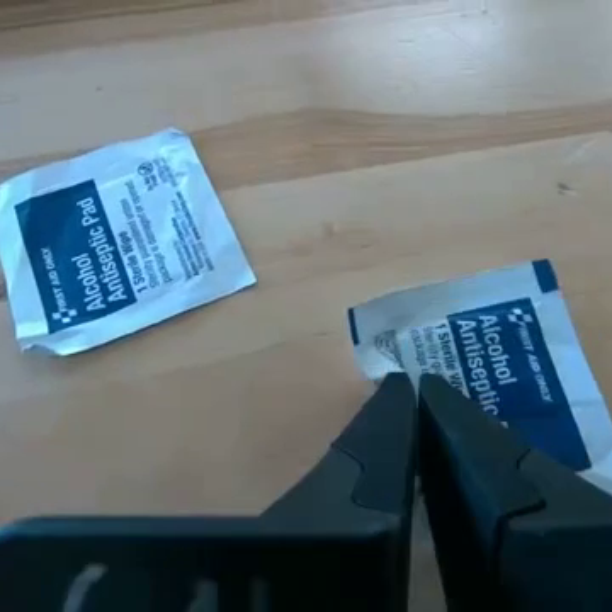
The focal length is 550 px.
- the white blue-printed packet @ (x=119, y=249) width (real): 4.8 cm
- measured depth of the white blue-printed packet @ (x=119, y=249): 12.1 cm
